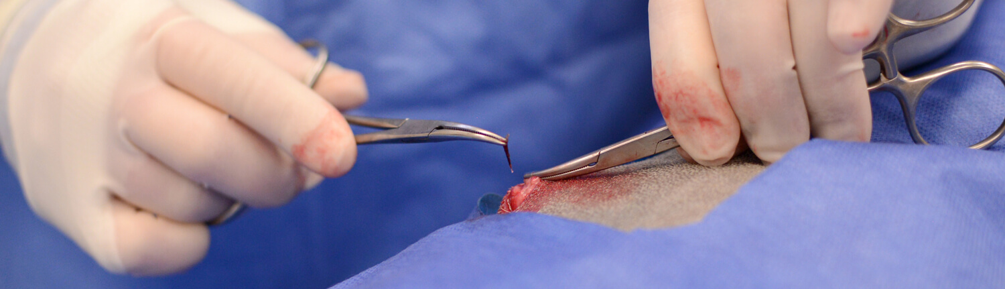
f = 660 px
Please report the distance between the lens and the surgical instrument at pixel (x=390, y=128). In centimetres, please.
Approx. 23.2 centimetres.
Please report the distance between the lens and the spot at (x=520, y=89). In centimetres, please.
Approx. 31.7 centimetres.
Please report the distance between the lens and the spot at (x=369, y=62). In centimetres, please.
Approx. 30.8 centimetres.
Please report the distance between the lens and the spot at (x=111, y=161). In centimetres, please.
Approx. 23.3 centimetres.
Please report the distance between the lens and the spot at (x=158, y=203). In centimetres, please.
Approx. 24.1 centimetres.
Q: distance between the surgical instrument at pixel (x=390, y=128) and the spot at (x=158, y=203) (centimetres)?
Approx. 9.1 centimetres.
